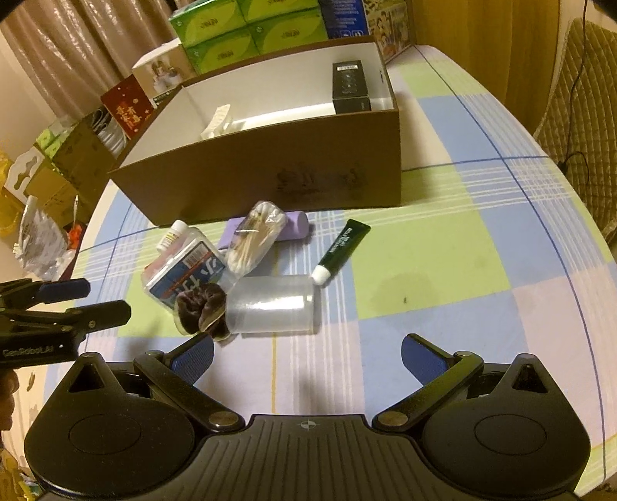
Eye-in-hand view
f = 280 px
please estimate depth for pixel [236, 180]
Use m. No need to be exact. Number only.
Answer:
0.29
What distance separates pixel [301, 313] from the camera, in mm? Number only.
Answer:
240
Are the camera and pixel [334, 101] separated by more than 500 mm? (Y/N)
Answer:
N
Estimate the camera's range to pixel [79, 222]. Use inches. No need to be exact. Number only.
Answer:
37
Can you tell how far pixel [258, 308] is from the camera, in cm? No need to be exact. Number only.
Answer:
24
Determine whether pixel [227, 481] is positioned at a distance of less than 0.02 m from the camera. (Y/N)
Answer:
N
